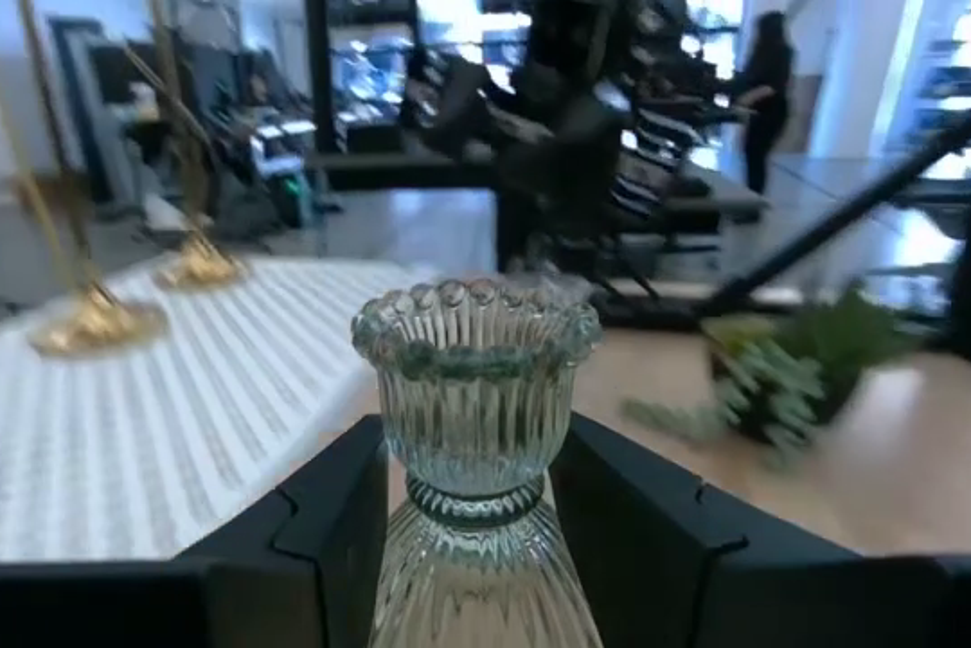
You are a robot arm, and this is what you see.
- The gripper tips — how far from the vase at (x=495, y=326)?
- 0.8 inches
